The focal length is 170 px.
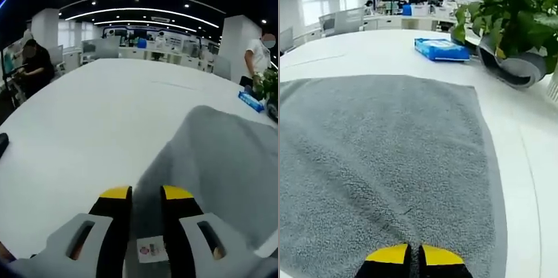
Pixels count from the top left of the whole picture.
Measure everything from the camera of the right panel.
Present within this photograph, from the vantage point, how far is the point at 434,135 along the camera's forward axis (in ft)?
0.609

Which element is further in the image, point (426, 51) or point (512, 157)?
point (426, 51)

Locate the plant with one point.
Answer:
(523, 15)

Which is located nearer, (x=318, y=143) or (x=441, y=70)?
(x=318, y=143)

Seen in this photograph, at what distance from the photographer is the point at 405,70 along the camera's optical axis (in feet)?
1.107

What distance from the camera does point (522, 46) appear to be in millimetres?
261

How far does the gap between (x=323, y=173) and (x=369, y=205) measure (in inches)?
2.39

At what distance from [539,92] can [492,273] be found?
1.476 feet

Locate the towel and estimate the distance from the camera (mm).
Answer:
(356, 170), 143 mm

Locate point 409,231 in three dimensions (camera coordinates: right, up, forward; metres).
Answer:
(-0.007, -0.066, 0.107)

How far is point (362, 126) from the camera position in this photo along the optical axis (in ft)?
0.634

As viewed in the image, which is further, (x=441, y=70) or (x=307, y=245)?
(x=441, y=70)

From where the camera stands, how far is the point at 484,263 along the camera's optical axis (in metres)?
0.091

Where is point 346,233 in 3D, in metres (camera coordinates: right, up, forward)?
(-0.055, -0.069, 0.103)

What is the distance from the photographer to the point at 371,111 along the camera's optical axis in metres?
0.216

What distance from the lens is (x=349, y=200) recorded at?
0.122m

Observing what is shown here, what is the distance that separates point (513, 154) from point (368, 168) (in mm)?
164

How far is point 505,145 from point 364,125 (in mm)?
174

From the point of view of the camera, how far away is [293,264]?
0.076m
